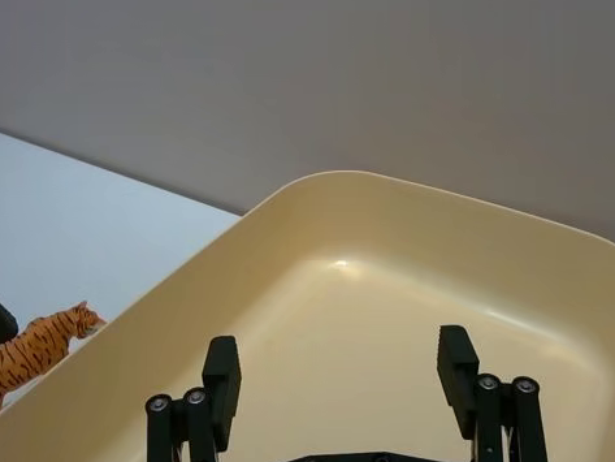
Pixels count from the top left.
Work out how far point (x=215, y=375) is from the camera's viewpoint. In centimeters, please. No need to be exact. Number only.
16
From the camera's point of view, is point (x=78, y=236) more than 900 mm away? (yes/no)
No.
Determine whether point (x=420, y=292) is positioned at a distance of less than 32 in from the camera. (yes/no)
Yes.
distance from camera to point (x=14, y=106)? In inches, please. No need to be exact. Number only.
25
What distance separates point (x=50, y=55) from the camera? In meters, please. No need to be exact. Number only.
0.52
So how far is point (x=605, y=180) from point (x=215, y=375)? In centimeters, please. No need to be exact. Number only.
23
